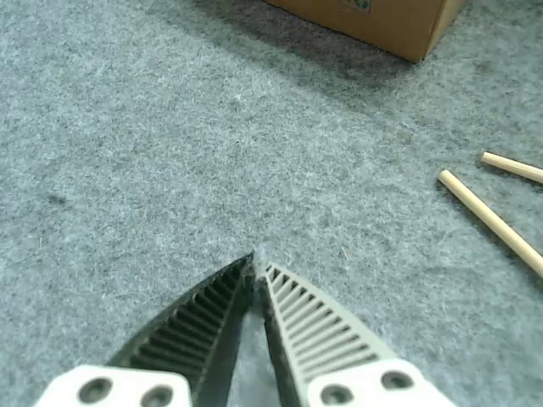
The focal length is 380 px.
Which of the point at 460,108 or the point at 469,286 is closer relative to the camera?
the point at 469,286

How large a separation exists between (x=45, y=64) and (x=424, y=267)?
23.9 cm

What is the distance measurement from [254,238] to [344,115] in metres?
0.08

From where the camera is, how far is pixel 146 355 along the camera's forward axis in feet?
0.28

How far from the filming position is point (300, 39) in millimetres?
220

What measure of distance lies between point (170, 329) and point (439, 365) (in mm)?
107

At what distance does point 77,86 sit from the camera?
22.1 centimetres

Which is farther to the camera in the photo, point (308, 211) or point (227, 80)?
point (227, 80)

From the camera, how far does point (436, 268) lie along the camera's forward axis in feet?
0.53

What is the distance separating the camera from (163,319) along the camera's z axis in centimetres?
9.8

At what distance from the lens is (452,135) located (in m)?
0.19

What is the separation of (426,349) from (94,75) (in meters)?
0.22

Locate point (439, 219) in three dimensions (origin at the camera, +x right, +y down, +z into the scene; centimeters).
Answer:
(7.4, 0.7, 16.9)

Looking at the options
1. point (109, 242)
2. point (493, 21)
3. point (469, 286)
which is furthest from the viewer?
point (493, 21)

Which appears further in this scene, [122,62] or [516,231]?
[122,62]

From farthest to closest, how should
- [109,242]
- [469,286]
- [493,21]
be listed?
[493,21] > [109,242] > [469,286]

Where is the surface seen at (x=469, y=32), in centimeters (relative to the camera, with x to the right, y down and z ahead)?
(10.8, -9.4, 21.0)

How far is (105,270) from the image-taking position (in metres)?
0.17

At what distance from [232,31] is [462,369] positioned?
0.21m

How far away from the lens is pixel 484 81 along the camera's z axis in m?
0.20

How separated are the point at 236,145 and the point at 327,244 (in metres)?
0.07

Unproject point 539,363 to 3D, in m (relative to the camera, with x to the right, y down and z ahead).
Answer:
(0.101, 0.060, 0.143)

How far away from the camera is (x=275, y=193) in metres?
0.18
